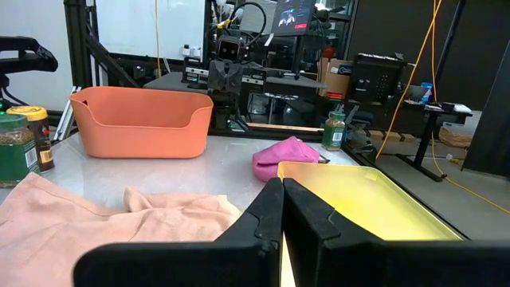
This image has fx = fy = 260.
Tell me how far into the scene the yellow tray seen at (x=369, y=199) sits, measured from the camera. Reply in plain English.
From the viewpoint of this photo, the yellow tray seen at (x=369, y=199) is 464 millimetres away.
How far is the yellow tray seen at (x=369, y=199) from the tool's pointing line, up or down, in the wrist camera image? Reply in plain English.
Looking through the wrist camera, the vertical separation between the gripper's forward line and the yellow tray seen at (x=369, y=199) is 199 millimetres down.
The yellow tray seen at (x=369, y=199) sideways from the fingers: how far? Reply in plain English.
Lining my fingers up with the yellow tray seen at (x=369, y=199) takes a sideways move of 185 millimetres right.
